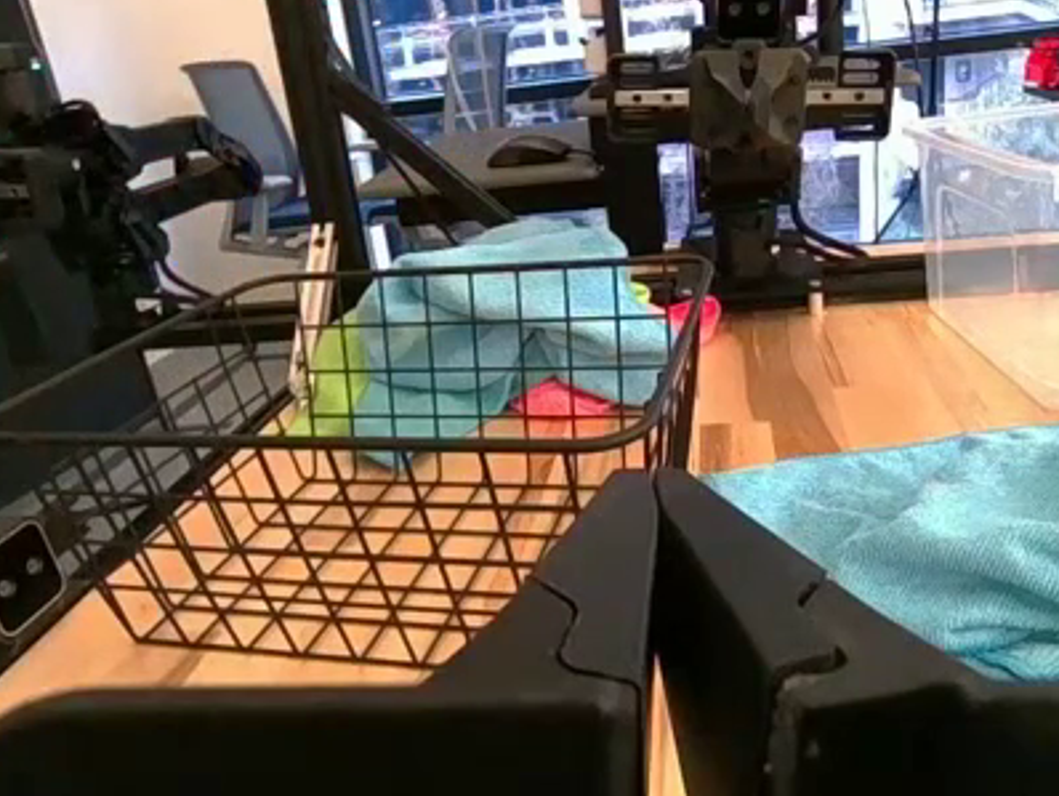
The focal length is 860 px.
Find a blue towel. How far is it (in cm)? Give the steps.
Position in the image: (469, 334)
Opposite edges: (484, 236), (513, 395)
Size in the image = √((513 - 484)² + (395 - 236)²) = 162 px
Physical size ≈ 11.4 cm
Distance from the camera = focal length × physical size / size in the image = 860 × 11.4 / 162 = 60.5 cm
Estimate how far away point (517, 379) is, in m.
0.594
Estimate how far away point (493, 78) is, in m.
3.322
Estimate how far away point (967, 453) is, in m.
0.409
